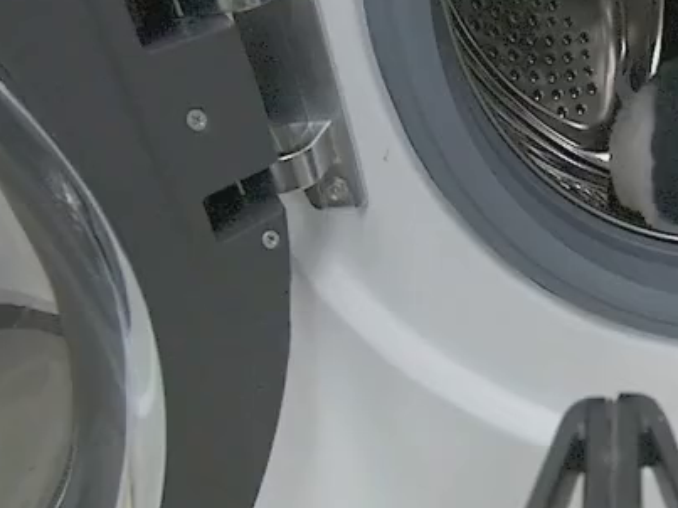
The real-world distance between the point at (589, 308) and the point at (259, 121) is approximately 19.0 centimeters.
A straight line from the point at (280, 153) to the point at (179, 184) would be 6.0 centimeters long.
The estimated depth of the point at (179, 184) from the camera is 37.9 centimeters.
The camera is separated from the point at (547, 214) by 45.3 centimeters.
The camera is separated from the point at (259, 121) by 40.3 centimeters.
The depth of the point at (150, 278) is 37.1 centimeters.
From the viewpoint of this photo, the point at (589, 308) is 44.8 centimeters away.
